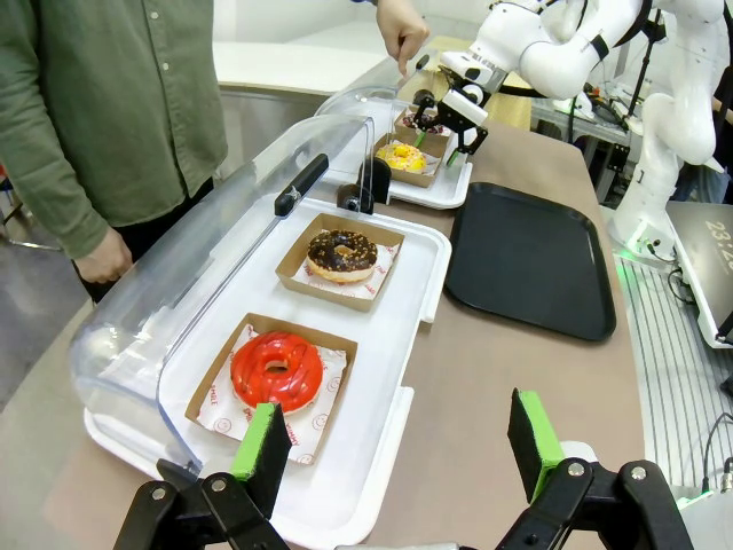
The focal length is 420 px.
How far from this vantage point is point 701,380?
533 millimetres

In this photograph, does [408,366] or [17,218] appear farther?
[17,218]

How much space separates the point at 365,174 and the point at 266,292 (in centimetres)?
25.2

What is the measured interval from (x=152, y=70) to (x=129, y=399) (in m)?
0.448

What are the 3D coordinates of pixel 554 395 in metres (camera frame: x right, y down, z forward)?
(0.250, 0.141, 0.472)

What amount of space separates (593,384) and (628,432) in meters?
0.085

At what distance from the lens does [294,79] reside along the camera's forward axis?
1041mm

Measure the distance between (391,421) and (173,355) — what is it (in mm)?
254

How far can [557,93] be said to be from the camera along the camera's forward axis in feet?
1.944

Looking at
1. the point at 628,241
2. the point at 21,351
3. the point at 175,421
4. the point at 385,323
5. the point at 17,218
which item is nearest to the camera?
the point at 175,421

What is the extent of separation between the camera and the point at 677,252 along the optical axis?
761mm

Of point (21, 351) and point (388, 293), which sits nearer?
point (388, 293)

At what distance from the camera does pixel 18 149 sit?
0.373 metres

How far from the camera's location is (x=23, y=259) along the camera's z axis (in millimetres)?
1601

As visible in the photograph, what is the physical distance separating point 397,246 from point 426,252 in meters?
0.046

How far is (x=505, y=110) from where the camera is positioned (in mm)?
1291

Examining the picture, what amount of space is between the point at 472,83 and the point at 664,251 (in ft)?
2.048

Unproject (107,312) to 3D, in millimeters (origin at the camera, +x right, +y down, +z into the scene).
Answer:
(-268, 30, 390)

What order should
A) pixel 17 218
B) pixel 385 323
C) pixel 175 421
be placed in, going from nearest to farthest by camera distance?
pixel 175 421 → pixel 385 323 → pixel 17 218

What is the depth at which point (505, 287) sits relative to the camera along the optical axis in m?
0.627

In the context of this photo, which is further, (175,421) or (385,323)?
(385,323)

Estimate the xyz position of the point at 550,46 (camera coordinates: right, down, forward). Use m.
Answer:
(0.327, -0.402, 0.570)

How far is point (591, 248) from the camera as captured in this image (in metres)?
0.717
